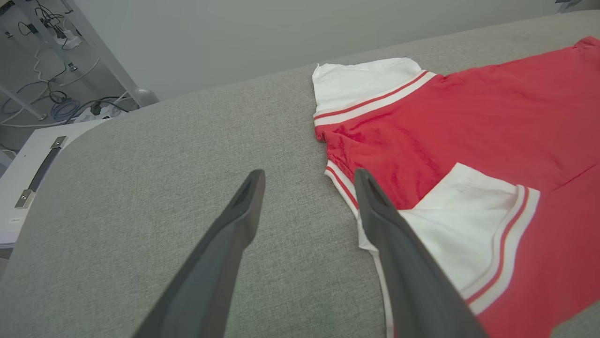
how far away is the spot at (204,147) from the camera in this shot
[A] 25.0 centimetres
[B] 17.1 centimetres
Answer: A
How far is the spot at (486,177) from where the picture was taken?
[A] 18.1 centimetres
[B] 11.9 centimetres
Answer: A
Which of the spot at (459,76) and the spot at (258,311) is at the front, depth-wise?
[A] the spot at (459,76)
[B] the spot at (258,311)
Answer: B
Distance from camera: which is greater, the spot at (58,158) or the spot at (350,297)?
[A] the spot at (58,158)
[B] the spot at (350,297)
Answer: A
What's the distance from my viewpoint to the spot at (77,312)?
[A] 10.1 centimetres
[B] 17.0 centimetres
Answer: B
